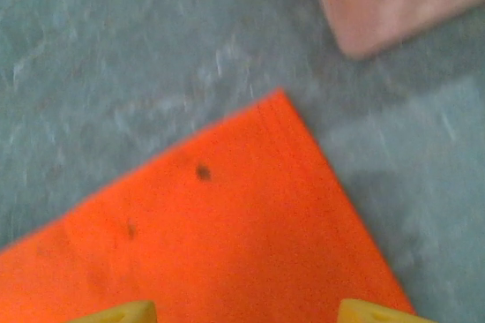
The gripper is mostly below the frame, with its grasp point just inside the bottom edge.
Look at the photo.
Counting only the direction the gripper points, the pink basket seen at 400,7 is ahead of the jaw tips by 6.5 cm.
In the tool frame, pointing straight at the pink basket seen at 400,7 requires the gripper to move up.
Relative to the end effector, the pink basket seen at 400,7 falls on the right.
